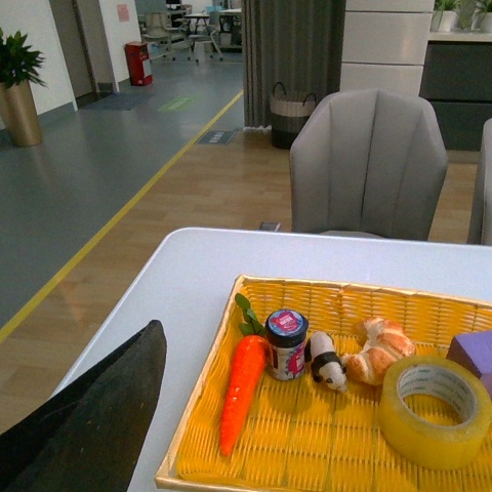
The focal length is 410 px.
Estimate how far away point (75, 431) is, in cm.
6.6
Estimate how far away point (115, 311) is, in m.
0.64
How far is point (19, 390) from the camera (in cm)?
139.1
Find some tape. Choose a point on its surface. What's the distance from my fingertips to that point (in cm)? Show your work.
Where the fingertips would meet: at (324, 338), depth ≈ 10.2 cm
Tape: at (422, 442), depth ≈ 39.5 cm
Ahead = object depth − fingertip depth = 39.5 − 10.2 = 29.3 cm
Right of the fingertips ≈ 12.2 cm
Down from the fingertips ≈ 16.4 cm
Distance = √(ahead² + right² + down²) = √(29.3² + 12.2² + 16.4²) = 35.7 cm
